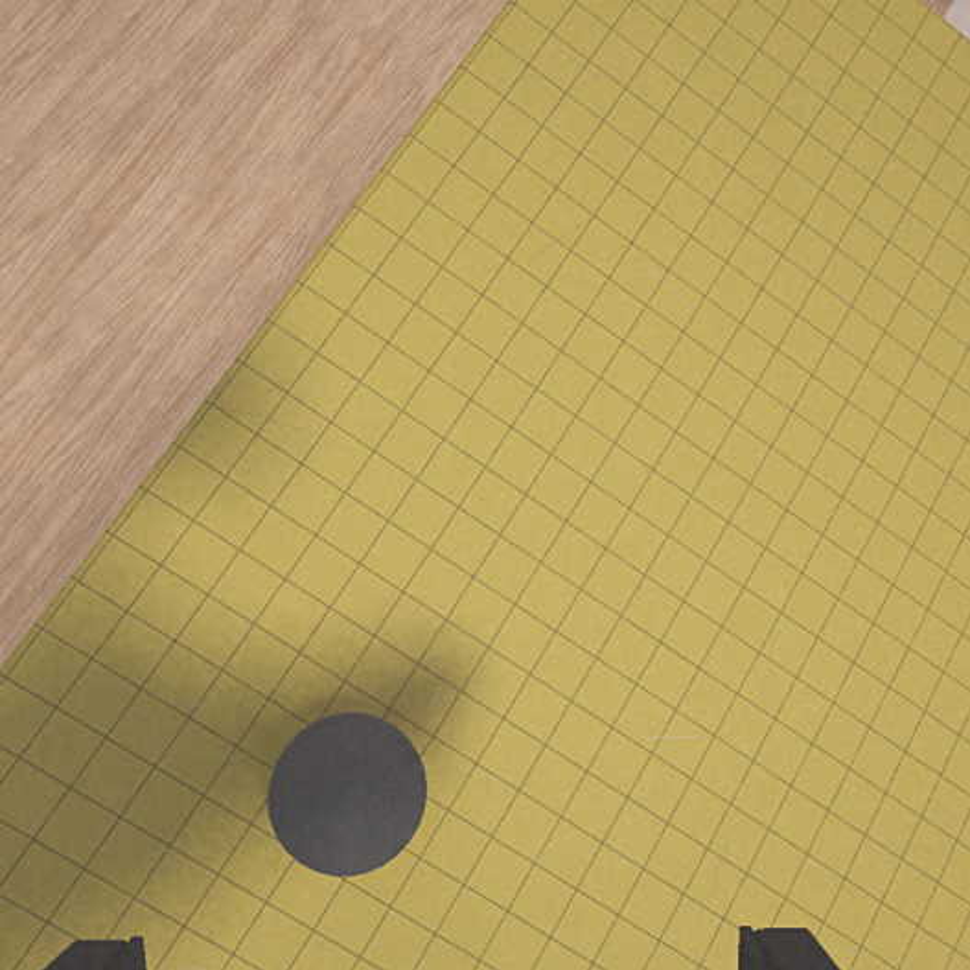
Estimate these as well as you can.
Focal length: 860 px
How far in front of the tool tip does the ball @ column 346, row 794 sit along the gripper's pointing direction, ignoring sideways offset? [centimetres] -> 10.3 cm.
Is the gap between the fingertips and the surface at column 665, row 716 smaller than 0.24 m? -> Yes.
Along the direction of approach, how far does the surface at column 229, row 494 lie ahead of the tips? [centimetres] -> 16.0 cm.
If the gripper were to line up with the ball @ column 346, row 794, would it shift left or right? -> Left.
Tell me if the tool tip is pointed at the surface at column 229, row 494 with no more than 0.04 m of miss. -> No.
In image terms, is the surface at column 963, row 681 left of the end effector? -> No.
